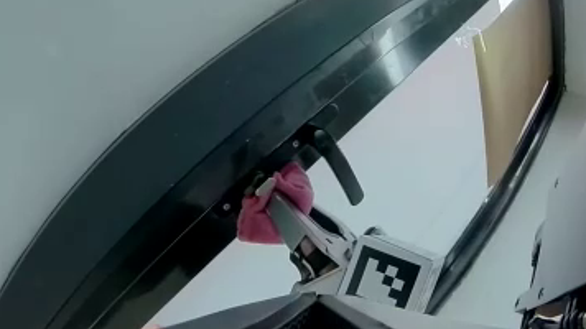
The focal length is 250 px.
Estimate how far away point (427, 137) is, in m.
0.418
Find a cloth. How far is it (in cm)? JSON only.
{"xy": [267, 208], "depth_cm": 25.0}
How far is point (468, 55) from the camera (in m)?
0.400
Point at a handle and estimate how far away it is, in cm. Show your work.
Position in the image: (334, 163)
Endpoints: (314, 131), (362, 200)
Size in pixels = √((362 - 314)² + (200 - 131)²) = 84 px
Real size ≈ 9.3 cm
Depth = focal length · real size / size in pixels = 250 · 9.3 / 84 = 27.7 cm
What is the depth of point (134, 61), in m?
0.171
